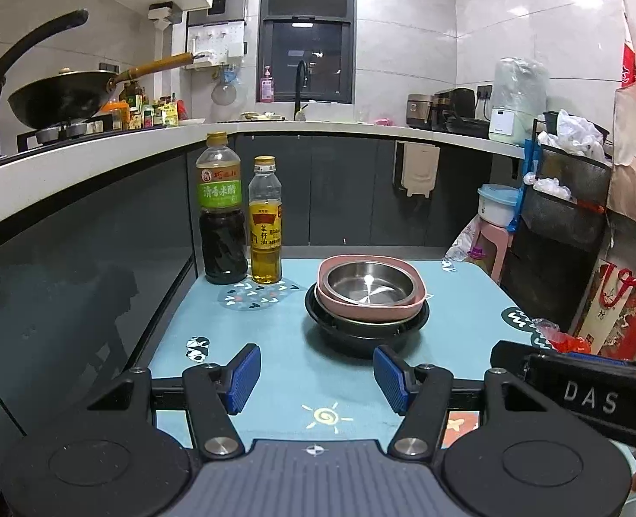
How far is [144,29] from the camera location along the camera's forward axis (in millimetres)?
1185

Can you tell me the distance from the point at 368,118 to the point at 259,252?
1.715 meters

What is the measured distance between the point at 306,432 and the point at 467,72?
86.72 inches

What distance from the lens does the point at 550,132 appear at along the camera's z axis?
0.823 meters

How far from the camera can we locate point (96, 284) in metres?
0.383

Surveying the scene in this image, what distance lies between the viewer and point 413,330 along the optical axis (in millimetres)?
357

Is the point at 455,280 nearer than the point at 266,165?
No

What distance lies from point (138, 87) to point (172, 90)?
0.450 m

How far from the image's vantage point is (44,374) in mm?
249

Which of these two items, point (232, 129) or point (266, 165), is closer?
point (266, 165)

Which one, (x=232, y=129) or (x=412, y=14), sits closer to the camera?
(x=232, y=129)

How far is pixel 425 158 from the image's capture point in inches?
55.85

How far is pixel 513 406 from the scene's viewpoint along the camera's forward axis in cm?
7.7

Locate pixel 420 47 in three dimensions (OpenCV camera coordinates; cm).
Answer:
(67.7, -141.2, 174.9)

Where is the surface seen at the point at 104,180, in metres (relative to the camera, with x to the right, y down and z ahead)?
(-0.305, -0.116, 0.385)

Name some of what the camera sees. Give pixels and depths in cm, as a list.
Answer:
- steel bowl [368, 284]: 43.9 cm
- dark counter wall [77, 267]: 33.4 cm
- dark vinegar bottle [222, 211]: 47.8 cm
- pink square bowl [373, 308]: 34.2 cm
- black bowl [365, 342]: 34.8 cm
- yellow oil bottle [265, 221]: 49.0 cm

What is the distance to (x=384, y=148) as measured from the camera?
59.43 inches

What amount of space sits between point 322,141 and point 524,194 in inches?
36.75
